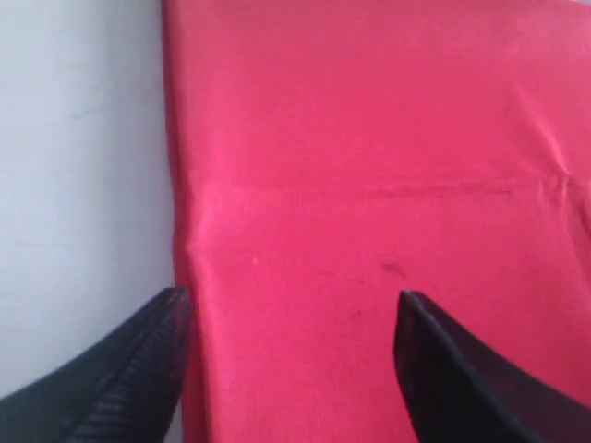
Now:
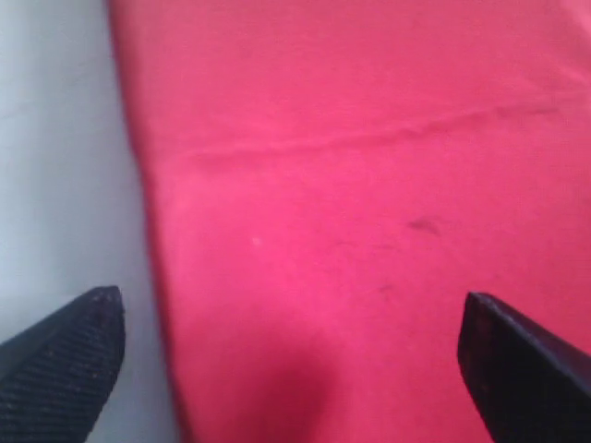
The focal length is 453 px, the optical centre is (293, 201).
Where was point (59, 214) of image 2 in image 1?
[134, 192]
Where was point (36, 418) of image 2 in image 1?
on the gripper
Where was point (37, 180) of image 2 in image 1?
[123, 165]
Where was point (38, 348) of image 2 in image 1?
on the gripper
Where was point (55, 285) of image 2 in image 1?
[122, 242]
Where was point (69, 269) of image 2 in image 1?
[134, 233]
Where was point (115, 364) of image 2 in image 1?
on the gripper
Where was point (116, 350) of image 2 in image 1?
on the gripper
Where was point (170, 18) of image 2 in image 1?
[239, 69]
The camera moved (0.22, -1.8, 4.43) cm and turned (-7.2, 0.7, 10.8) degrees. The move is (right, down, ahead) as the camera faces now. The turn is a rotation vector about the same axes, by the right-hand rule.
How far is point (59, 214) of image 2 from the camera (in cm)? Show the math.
Same point in image 1: (134, 192)
Lens distortion: small
Corrected for the turn = (134, 192) rotated by (7.2, -0.7, -10.8) degrees = (123, 166)
Shift in x = 123 - 59 = 64 px
Pixels from centre = 123 - 293 = -170 px
Depth = (focal length × move right - pixels from centre × move ahead) / shift = (453 × 0.22 - (-170) × 4.43) / 64 = (99.66 - (-753.1)) / 64 = 852.76 / 64 = 13.3 cm
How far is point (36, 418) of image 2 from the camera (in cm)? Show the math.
Same point in image 1: it moves with the camera, so can't triangulate
Estimated depth ≈ 8.1 cm
